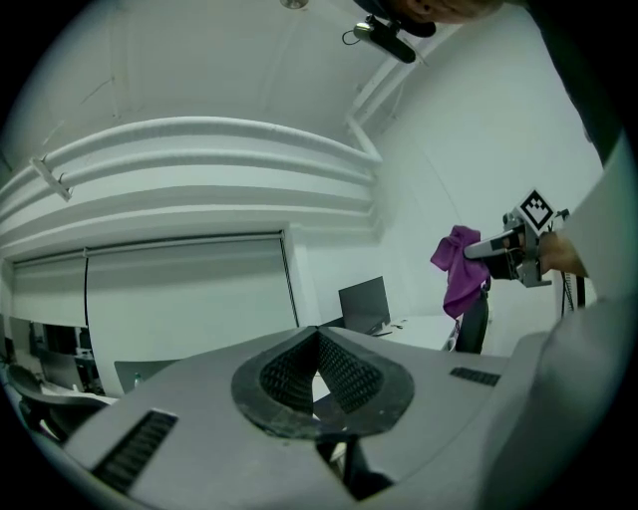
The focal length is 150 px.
Give me the direct distance from the point at (386,120) to the point at (194,191).
(A) 207.0cm
(B) 375.4cm
(C) 62.9cm
(D) 114.1cm
=> A
How far is the point at (353,199) from where the picture was taken?
(A) 100.9cm
(B) 141.9cm
=> B
Which is the closer of the two, the point at (194,191) or the point at (383,145)?
(A) the point at (194,191)
(B) the point at (383,145)
=> A
how far apart the point at (244,201) and the point at (353,199)
(A) 99.0cm
(B) 48.9cm
=> A
For this image, determine the depth of the point at (386,120).
(A) 133.2cm
(B) 566.1cm
(C) 1166.9cm
(D) 274.7cm
=> A
Find the distance between the point at (244,201) and the camera.
(A) 197.6cm
(B) 50.3cm
(C) 99.7cm
=> C
From this vantage point, how far off is the point at (239,254)?
(A) 105.8cm
(B) 13.4cm
(C) 26.7cm
(D) 53.2cm
=> A
From where this photo was taken, how far away is the point at (273,182)?
(A) 50.9cm
(B) 101.7cm
=> B
